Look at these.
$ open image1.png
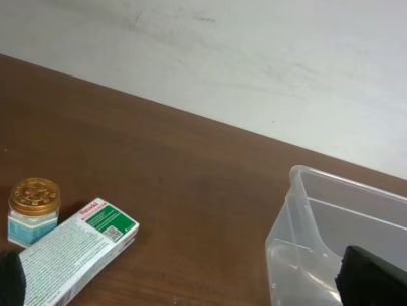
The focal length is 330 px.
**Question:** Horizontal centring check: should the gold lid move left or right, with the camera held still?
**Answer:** right

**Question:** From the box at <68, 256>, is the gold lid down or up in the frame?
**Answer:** up

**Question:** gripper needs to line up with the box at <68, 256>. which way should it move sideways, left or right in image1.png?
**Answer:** left

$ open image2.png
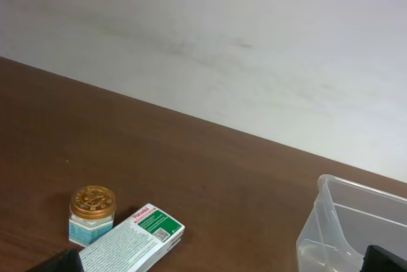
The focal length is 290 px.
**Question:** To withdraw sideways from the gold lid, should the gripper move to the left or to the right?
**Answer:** right

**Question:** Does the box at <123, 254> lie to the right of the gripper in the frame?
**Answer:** nope

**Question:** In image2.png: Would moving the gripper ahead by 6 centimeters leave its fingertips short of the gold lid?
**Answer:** yep

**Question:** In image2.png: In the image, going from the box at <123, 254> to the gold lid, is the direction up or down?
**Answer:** up

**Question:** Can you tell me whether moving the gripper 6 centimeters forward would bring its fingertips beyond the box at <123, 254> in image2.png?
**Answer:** nope

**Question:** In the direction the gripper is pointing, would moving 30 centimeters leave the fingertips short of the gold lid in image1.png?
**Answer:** nope

